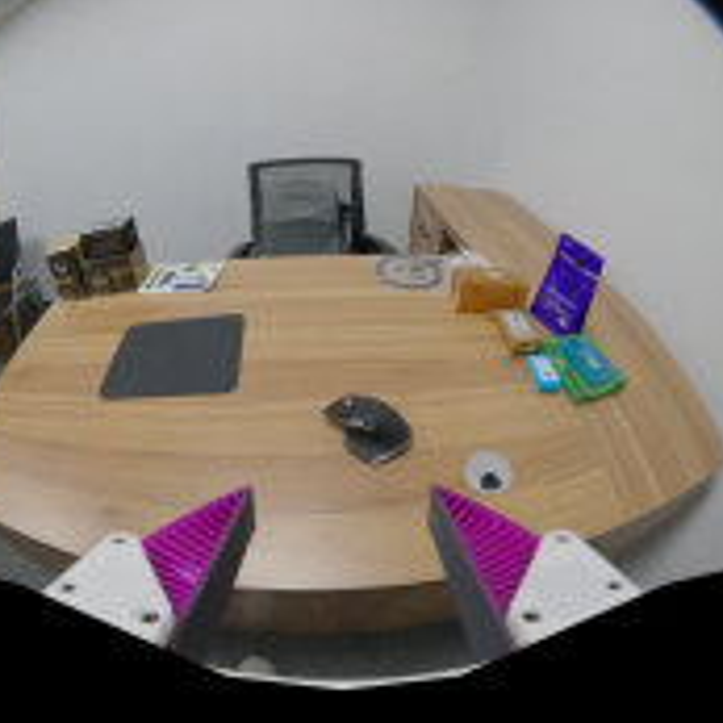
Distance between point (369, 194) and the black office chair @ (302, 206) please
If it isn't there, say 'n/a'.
32.1in

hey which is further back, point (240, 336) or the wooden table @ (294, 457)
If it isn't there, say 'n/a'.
Point (240, 336)

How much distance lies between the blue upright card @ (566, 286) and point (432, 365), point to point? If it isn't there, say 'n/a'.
13.5in

